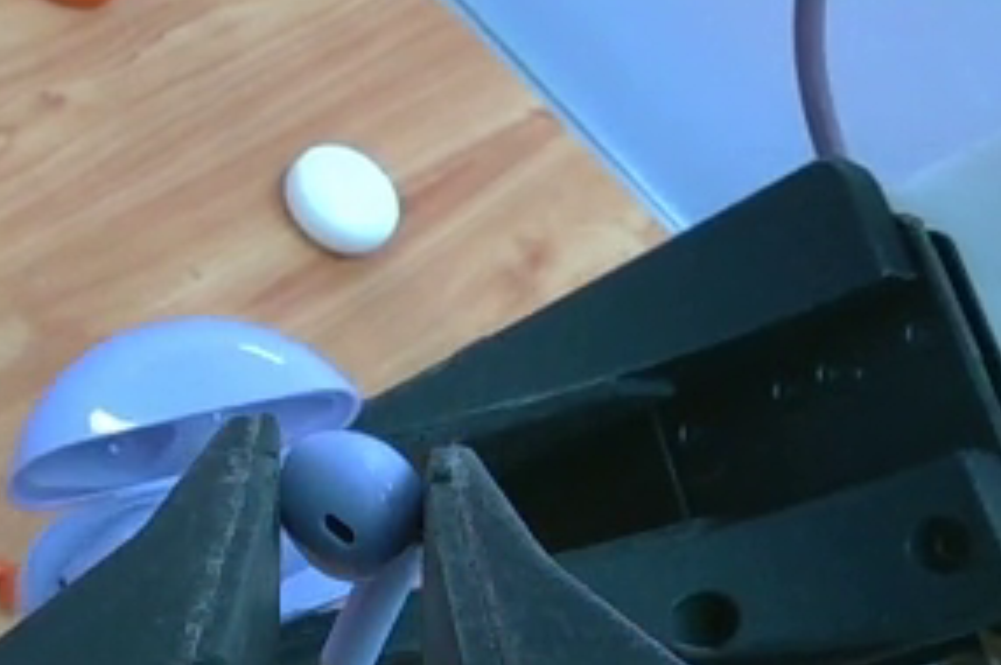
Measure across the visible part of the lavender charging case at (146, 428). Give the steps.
Actual span ≈ 4.1 cm
Edges: (17, 505), (295, 342)
Span in pixels = √((295 - 17)² + (505 - 342)²) = 322 px
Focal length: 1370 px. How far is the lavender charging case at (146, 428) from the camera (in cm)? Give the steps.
Distance = focal length · actual span / span in pixels = 1370 · 4.1 / 322 = 17.4 cm
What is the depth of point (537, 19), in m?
0.81
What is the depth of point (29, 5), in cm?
55.2
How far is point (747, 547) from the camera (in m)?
0.19
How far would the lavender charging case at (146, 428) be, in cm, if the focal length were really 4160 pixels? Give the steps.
Distance = focal length · actual span / span in pixels = 4160 · 4.1 / 322 = 53.0 cm
